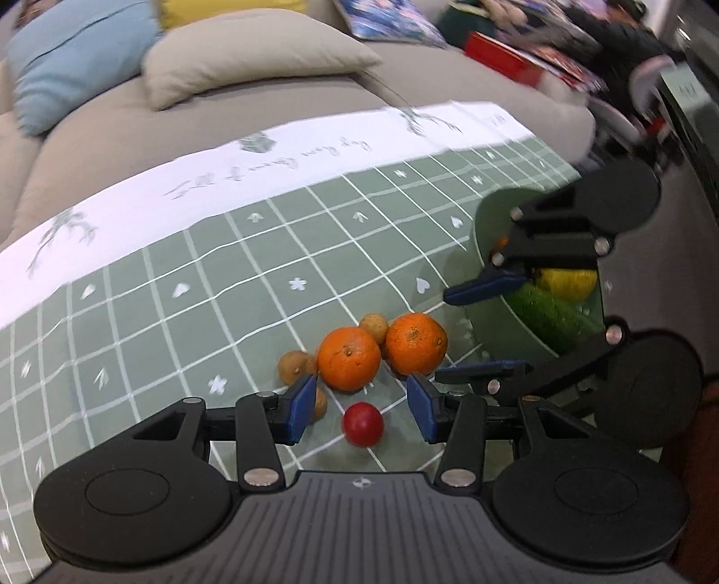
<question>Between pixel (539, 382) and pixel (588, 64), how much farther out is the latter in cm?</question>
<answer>85.7 cm more distance.</answer>
